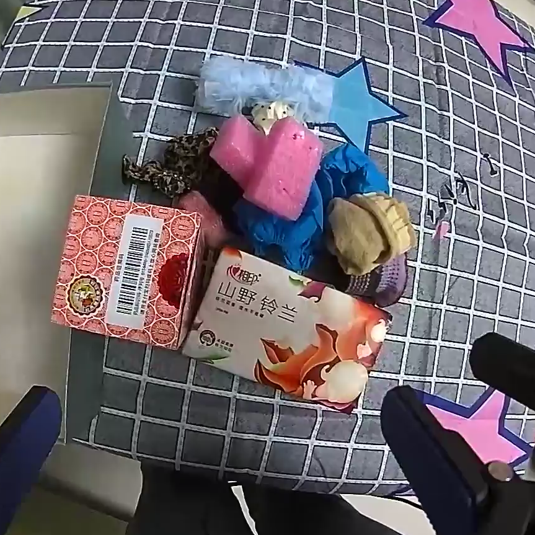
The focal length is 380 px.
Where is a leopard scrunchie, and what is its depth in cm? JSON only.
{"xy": [172, 161], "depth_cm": 31.8}
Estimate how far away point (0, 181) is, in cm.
34.6
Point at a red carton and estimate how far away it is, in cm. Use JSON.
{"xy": [130, 279], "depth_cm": 20.2}
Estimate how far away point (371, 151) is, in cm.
36.1
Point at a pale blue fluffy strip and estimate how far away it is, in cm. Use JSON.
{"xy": [259, 90], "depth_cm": 32.0}
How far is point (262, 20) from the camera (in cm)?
36.5
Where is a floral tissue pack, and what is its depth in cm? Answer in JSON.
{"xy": [291, 335], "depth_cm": 28.4}
